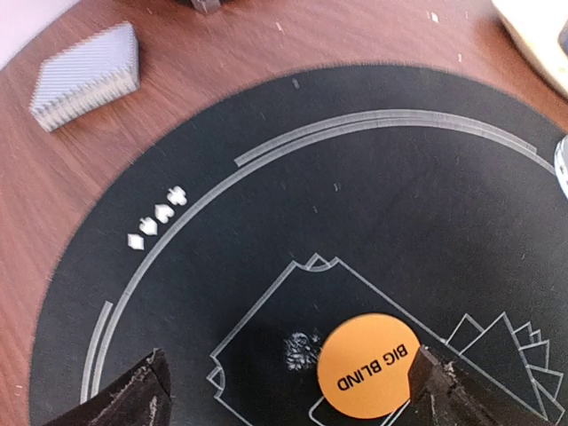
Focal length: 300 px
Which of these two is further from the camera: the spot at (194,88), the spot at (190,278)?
The spot at (194,88)
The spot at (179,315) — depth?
129 mm
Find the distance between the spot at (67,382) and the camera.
114 mm
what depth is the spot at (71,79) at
162 mm
